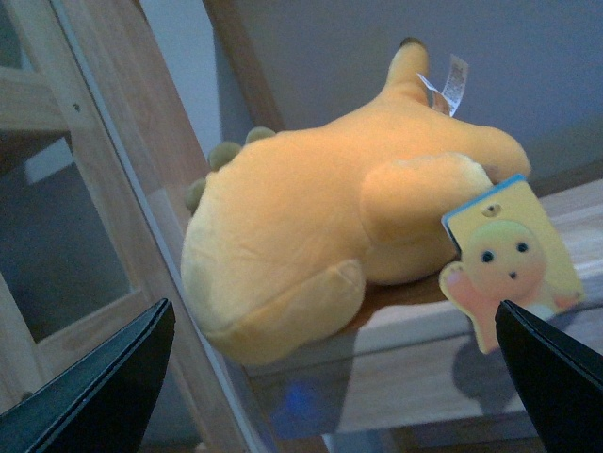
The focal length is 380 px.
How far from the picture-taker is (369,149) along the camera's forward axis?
7.86 inches

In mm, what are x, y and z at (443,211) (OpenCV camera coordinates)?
(67, -9, 178)

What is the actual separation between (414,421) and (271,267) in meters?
0.13

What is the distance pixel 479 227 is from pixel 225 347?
12.9 cm

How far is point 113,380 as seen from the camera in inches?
2.85

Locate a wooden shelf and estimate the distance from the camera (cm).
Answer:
(442, 359), 20.6 cm

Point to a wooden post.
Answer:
(141, 217)

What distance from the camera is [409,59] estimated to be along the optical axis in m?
0.27

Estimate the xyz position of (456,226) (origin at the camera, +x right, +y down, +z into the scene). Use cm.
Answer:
(6.8, -0.2, 16.5)

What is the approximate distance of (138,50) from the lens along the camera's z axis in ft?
0.89

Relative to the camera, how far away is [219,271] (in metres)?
0.18

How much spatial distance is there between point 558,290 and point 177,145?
24.6cm

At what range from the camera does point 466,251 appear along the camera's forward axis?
0.16 m

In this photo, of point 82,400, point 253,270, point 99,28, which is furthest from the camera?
point 99,28

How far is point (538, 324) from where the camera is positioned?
88 mm

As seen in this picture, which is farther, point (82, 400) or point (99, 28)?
point (99, 28)

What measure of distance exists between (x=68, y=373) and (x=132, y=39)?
0.886 ft

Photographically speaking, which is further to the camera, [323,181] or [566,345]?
[323,181]

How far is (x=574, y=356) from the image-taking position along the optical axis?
0.08 m
